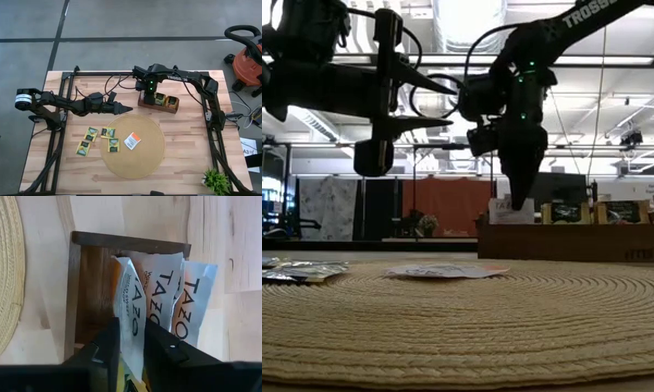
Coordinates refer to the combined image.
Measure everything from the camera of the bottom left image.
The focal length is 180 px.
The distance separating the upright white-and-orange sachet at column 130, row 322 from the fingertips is 0.004 metres.
